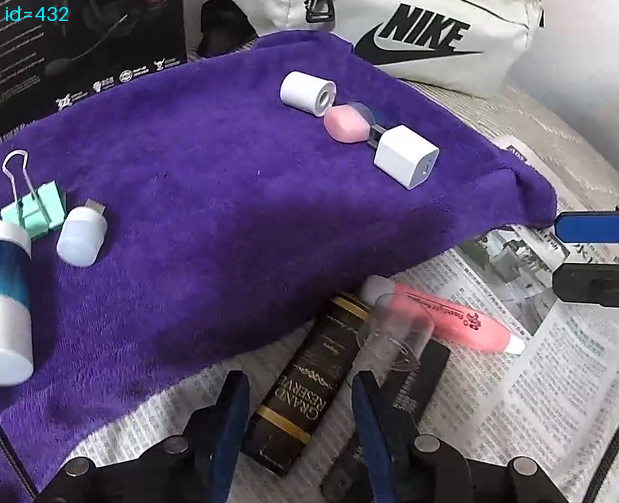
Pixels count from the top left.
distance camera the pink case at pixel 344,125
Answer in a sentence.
That's 209mm.

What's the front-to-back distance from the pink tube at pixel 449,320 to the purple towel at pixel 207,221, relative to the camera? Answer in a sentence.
It's 27mm deeper.

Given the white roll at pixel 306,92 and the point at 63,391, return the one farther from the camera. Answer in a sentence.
The white roll at pixel 306,92, it's more distant.

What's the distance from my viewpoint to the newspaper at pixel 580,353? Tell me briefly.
Roughly 145mm from the viewpoint.

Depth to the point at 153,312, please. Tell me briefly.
Roughly 133mm.

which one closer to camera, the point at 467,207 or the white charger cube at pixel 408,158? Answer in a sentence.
I'd say the point at 467,207.

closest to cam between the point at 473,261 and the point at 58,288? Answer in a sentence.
The point at 58,288 is the nearer one.

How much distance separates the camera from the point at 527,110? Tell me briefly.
Around 366mm.

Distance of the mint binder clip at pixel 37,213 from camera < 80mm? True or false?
false

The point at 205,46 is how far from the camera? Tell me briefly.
Maybe 320mm.

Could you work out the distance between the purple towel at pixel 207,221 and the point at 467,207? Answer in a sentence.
I'd say 132mm.

